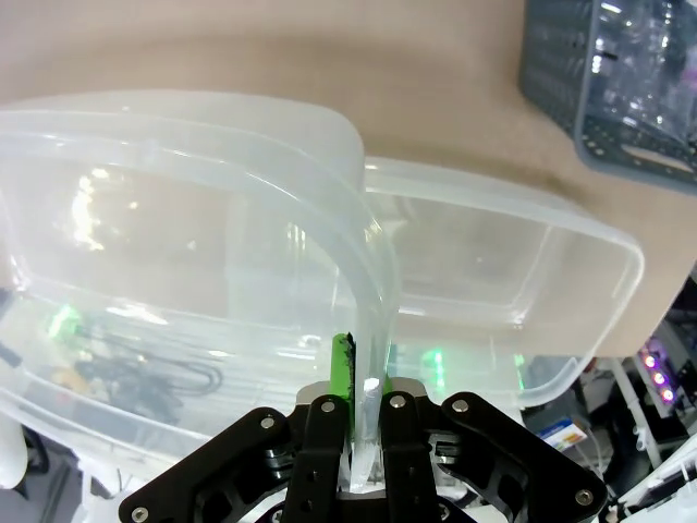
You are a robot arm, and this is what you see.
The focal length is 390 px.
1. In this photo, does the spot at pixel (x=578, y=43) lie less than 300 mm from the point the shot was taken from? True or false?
True.
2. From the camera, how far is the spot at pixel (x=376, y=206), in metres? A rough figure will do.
About 0.35 m.
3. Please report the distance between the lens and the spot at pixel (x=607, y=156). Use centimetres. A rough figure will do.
About 20 cm.
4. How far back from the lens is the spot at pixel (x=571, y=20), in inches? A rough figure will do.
About 7 in.
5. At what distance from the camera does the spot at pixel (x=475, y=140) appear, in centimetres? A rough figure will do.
About 31 cm.
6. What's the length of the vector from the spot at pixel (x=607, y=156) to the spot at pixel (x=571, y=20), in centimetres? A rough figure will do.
About 8 cm.
